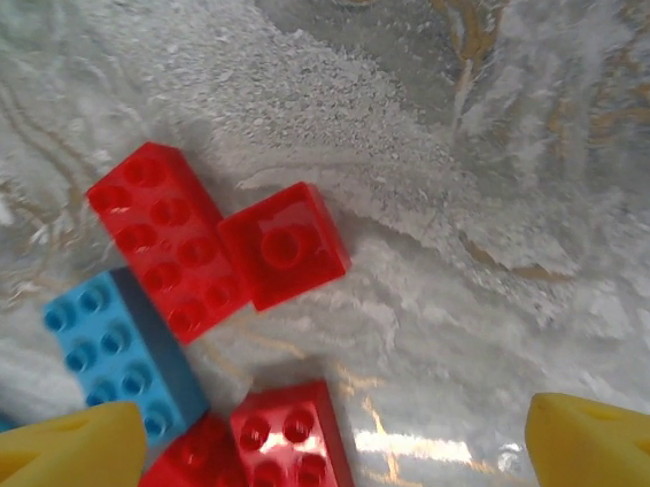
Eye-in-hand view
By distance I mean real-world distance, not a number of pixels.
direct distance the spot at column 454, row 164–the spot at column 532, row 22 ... 2.0 inches
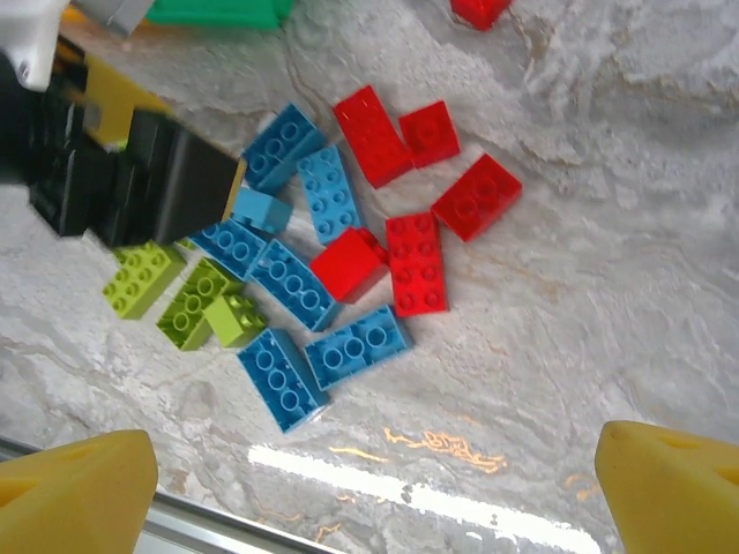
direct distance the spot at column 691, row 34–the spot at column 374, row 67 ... 7.8 inches
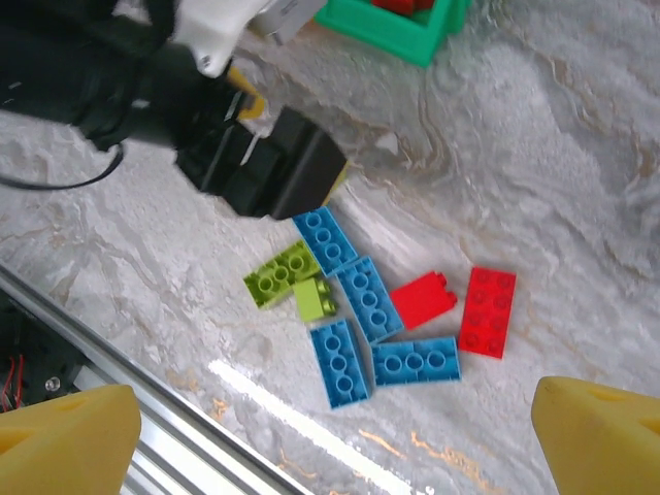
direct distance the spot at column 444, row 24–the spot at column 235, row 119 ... 8.3 inches
